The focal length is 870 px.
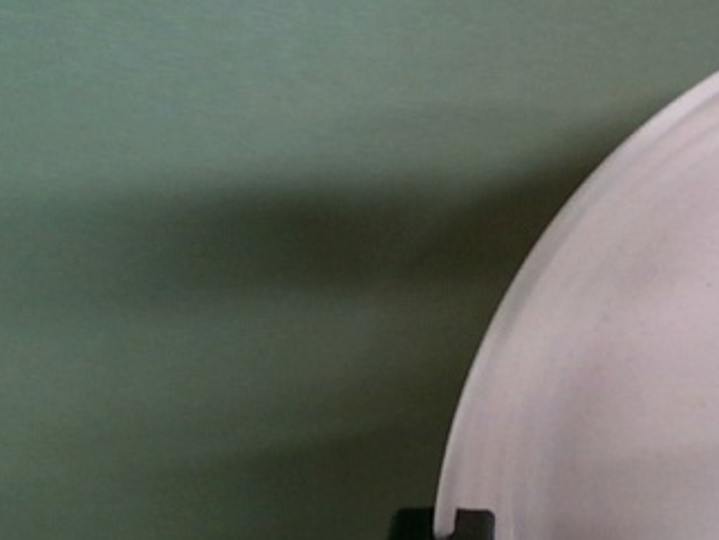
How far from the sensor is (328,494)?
0.242 meters

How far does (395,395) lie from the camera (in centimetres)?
23.8

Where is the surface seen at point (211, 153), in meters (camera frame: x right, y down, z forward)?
(-0.036, -0.029, 0.222)

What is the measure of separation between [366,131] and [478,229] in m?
0.039

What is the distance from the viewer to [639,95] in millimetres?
227

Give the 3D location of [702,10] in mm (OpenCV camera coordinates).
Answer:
(93, -71, 223)

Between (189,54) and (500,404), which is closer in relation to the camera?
(500,404)

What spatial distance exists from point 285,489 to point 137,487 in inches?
1.47

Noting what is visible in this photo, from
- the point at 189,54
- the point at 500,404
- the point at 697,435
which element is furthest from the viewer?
the point at 189,54

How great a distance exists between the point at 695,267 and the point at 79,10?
0.501 feet

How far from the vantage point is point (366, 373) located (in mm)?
236

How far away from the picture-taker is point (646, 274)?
6.12 inches

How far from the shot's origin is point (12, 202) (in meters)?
0.221

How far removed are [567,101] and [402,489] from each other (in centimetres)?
11.5

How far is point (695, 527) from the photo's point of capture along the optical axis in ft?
0.581

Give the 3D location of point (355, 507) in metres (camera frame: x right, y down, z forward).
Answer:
(0.000, 0.065, 0.243)

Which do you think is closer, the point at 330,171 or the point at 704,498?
the point at 704,498

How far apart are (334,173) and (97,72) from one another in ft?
0.199

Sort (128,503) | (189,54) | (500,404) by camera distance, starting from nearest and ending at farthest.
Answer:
(500,404)
(189,54)
(128,503)

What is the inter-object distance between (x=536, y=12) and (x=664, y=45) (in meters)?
0.037

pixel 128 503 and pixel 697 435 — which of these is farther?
pixel 128 503

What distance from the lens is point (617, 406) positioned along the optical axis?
0.164m

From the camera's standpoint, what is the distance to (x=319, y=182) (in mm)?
225
